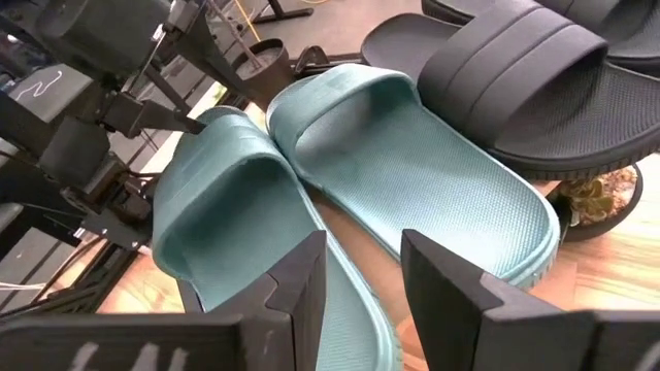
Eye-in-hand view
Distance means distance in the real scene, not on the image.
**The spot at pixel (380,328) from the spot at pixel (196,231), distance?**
16.0 cm

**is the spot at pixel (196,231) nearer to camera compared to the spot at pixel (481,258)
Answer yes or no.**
No

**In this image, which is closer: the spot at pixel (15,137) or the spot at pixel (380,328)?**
The spot at pixel (380,328)

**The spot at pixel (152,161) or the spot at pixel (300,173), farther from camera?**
The spot at pixel (152,161)

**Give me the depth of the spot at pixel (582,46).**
19.0 cm

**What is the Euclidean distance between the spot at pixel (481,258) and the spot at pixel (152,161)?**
74.3 cm

